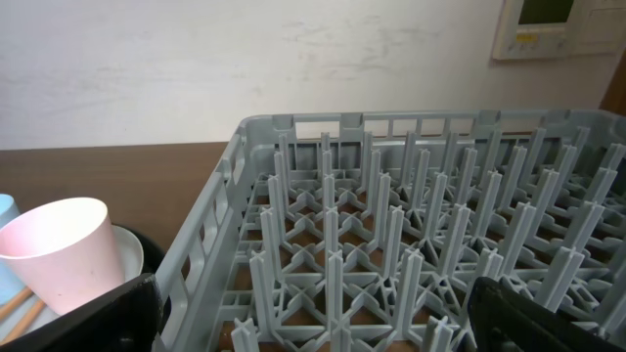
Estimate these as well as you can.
[request] What forward advance puts the fingertips level with the pink cup?
Options: 8 cm | 17 cm
[reply] 17 cm
[request] Work out how far left or right the pink cup is from the claw.
Options: right: 23 cm | left: 23 cm
[reply] left: 23 cm
